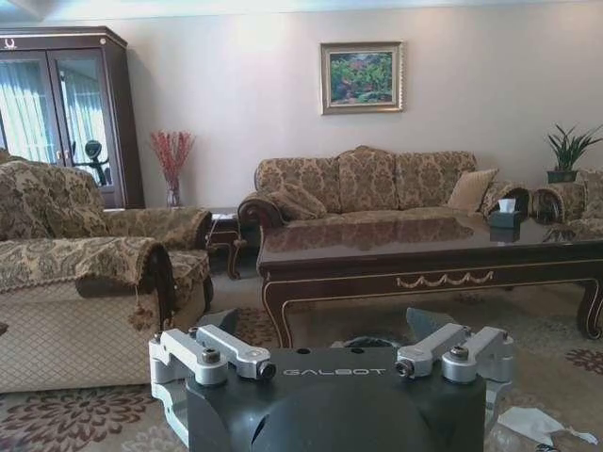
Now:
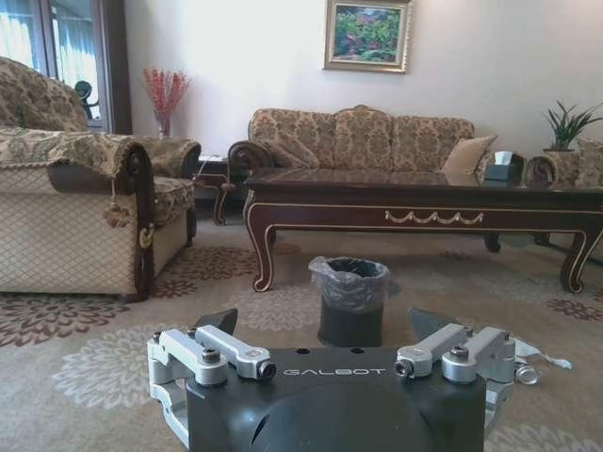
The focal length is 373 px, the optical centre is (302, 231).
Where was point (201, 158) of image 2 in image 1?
[212, 218]
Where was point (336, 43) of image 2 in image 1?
[333, 89]
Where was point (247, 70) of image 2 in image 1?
[249, 122]
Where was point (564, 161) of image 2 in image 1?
[569, 193]
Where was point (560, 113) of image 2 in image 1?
[560, 136]
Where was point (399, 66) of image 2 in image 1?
[396, 105]
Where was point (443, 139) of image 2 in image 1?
[446, 173]
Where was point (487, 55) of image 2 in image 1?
[481, 86]
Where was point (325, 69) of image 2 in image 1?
[324, 114]
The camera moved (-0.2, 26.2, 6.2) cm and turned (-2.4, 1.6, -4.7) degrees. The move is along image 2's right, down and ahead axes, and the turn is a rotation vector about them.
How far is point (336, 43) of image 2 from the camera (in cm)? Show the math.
In image 1: (333, 89)
Lens distortion: small
Without the rotation = (333, 89) rotated by (2.4, -1.6, 4.7) degrees = (335, 74)
Disparity in y = 74 − 43 = 31 px
Pixels from centre = 74 − 231 = -157 px
Depth = (focal length × move down − pixels from centre × move ahead) / disparity = (373 × 26.2 − (-157) × 6.2) / 31 = (9772.6 − (-973.4)) / 31 = 10746 / 31 = 346.6 cm
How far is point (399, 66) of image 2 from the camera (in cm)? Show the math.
In image 1: (396, 105)
Lens distortion: small
Without the rotation = (396, 105) rotated by (2.4, -1.6, 4.7) degrees = (397, 96)
Disparity in y = 96 − 66 = 30 px
Pixels from centre = 96 − 231 = -135 px
Depth = (focal length × move down − pixels from centre × move ahead) / disparity = (373 × 26.2 − (-135) × 6.2) / 30 = (9772.6 − (-837)) / 30 = 10609.6 / 30 = 353.7 cm
